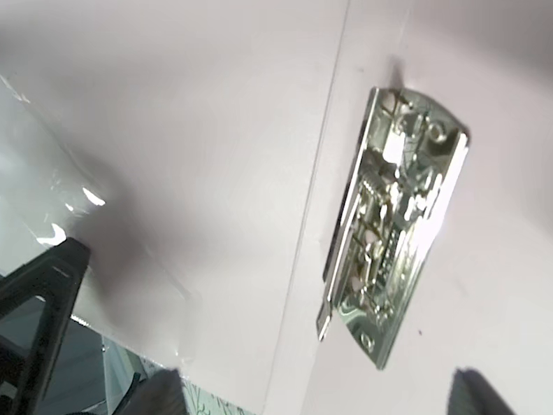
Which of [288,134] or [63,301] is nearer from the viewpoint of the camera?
[288,134]

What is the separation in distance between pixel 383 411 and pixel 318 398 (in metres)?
0.046

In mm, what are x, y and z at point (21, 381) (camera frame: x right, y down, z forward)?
(-102, 63, 215)

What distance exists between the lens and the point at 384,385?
18.4cm

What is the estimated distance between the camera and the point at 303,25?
14.6 centimetres

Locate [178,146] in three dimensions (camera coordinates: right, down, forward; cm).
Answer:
(-4.1, -2.5, 20.4)

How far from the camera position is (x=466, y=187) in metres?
0.128

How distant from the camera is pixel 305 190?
18.5 centimetres

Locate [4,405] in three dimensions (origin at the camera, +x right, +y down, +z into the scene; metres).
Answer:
(-0.111, 0.074, 0.222)

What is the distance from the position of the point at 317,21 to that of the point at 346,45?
1.2 cm

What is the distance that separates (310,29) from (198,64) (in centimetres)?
4.7

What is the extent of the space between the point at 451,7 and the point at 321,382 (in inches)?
6.44

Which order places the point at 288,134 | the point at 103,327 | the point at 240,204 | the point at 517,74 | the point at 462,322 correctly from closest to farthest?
the point at 517,74 < the point at 462,322 < the point at 288,134 < the point at 240,204 < the point at 103,327

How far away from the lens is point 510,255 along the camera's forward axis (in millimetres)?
123

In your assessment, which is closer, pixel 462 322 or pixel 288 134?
pixel 462 322

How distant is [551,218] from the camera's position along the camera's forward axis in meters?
0.109

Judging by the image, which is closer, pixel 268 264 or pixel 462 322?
pixel 462 322

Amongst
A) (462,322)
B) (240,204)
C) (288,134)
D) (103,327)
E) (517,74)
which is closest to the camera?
(517,74)

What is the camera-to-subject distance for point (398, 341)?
0.171 metres

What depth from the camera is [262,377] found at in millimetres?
280

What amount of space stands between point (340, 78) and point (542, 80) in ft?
0.211

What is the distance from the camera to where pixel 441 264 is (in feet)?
0.473

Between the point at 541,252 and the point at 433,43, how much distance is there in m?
0.058
